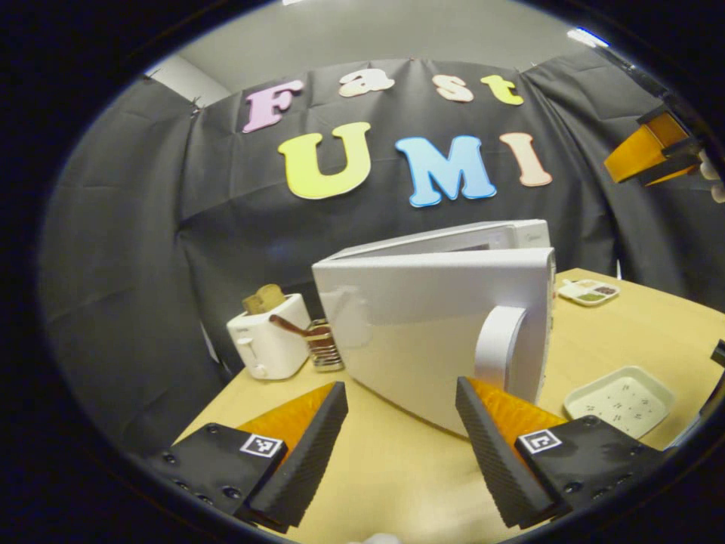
Q: I need the actual distance from the white toaster located at column 269, row 344 to the small metal rack located at column 323, row 346, not the on-screen one. I need it in mm. Use a full sentence.
A: A string stretched from the white toaster located at column 269, row 344 to the small metal rack located at column 323, row 346 would measure 124 mm.
Q: Given 240 mm, is the white toaster located at column 269, row 344 nearer the camera than that?
A: Nope
Q: Can you tell me whether the small metal rack located at column 323, row 346 or the spot at pixel column 257, row 251 is closer to the camera? Use a full sentence.
A: Between the spot at pixel column 257, row 251 and the small metal rack located at column 323, row 346, the nearer to the camera turns out to be the small metal rack located at column 323, row 346.
Q: How far into the scene is the spot at pixel column 371, row 129, counting from the camera? I need it in mm. Use a full sentence.
A: The estimated depth of the spot at pixel column 371, row 129 from the camera is 795 mm.
Q: Estimate the camera's range to the spot at pixel column 482, row 281. I need it in mm. Use a full sentence.
A: Along the camera's viewing axis, the spot at pixel column 482, row 281 is 148 mm out.
Q: Estimate the camera's range to the spot at pixel column 436, row 292. I need it in mm. Use a full sentence.
A: The z-distance from the camera to the spot at pixel column 436, row 292 is 186 mm.
Q: For this image, is the camera closer to the spot at pixel column 374, row 285 or not, when compared with the spot at pixel column 402, row 196?
A: Yep
Q: distance from camera to the spot at pixel column 340, row 232? I need it in mm. Use a full sentence.
A: In camera coordinates, the spot at pixel column 340, row 232 has a depth of 813 mm.
